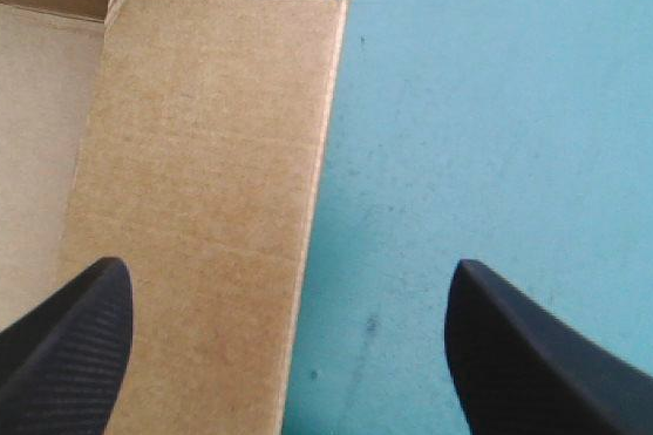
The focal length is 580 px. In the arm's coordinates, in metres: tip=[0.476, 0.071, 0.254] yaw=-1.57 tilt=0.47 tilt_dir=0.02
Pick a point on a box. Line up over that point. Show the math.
Box: pixel (156, 104)
Spot straight below the gripper: (285, 268)
Gap right in the image: about -0.048 m
Gap up in the image: about 0.056 m
Image right, in the arm's axes = (cos(yaw), sin(yaw)) = (cos(-1.57), sin(-1.57)) = (0.001, -1.000)
Image up, in the arm's axes = (-sin(yaw), cos(yaw)) = (1.000, 0.001)
Move = gap right * image right + gap up * image up = -0.048 * (0.001, -1.000) + 0.056 * (1.000, 0.001) = (0.056, 0.048) m
Target = tip + move = (0.476, 0.071) + (0.056, 0.048) = (0.532, 0.119) m
Distance to move = sqrt(0.056^2 + 0.048^2) = 0.074 m
Lined up before moving (within 0.02 m)? 0.074 >= 0.02, so no
